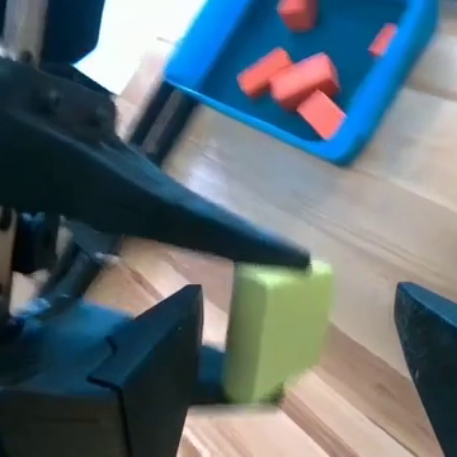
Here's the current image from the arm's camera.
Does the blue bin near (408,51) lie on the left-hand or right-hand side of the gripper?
Right, that's it.

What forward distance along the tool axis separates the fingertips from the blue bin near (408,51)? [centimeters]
29.9 centimeters more.

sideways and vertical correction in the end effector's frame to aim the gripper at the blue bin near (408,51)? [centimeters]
Shift 11.6 centimeters right and 7.5 centimeters up.

